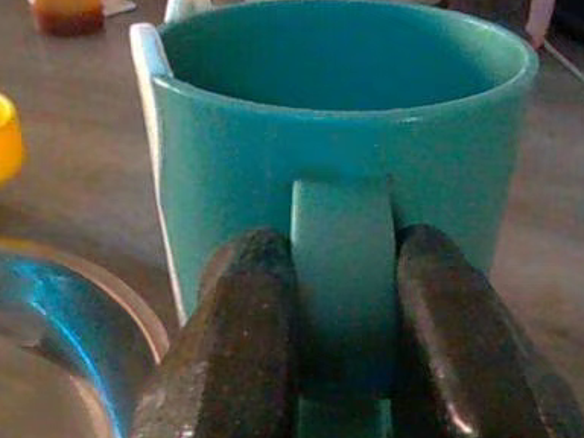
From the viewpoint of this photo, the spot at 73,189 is 27 cm away.
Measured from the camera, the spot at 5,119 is 20 cm away.
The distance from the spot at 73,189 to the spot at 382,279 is 21 cm.
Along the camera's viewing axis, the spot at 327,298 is 8 cm out.
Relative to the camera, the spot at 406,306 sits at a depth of 8 cm.
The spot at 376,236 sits 9 cm from the camera.
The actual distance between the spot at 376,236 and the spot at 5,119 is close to 16 cm.
